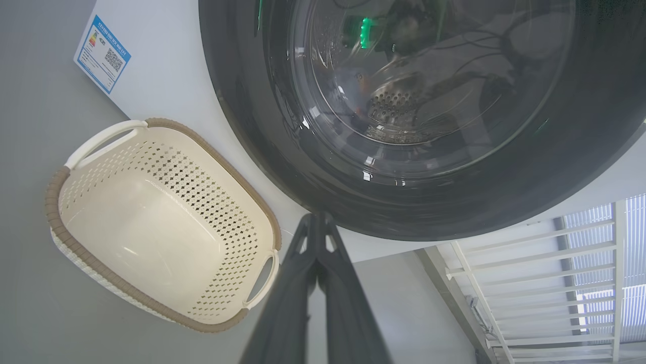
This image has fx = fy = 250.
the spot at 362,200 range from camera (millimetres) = 353
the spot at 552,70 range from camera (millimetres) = 234
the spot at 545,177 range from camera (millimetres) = 253
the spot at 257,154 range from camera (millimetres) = 342
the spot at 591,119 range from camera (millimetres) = 224
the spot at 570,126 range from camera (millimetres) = 238
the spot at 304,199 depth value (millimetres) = 379
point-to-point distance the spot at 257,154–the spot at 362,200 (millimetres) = 161
